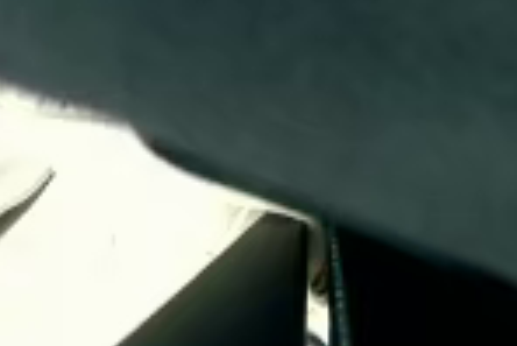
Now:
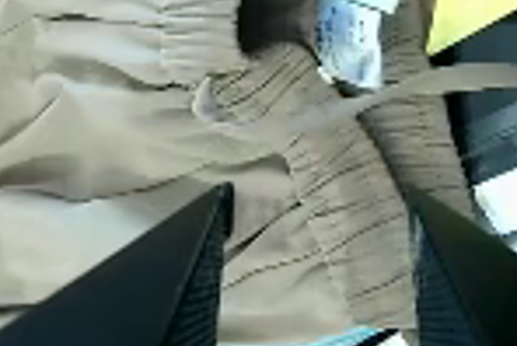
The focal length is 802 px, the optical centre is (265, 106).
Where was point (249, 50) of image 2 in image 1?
out of view
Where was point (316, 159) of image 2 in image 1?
out of view
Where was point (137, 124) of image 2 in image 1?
out of view
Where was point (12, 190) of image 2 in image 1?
out of view
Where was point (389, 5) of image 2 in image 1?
out of view
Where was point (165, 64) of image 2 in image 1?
out of view
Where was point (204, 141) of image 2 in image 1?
out of view
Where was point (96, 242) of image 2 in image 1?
out of view
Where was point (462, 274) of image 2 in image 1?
on the gripper
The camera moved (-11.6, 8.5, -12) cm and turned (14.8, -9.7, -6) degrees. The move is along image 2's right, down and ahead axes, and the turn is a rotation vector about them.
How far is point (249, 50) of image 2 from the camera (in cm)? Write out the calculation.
Same point in image 1: out of view, so can't triangulate
Depth by eye ≈ 35.7 cm
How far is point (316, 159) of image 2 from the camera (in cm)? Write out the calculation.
Same point in image 1: out of view, so can't triangulate
Depth by eye ≈ 37.6 cm
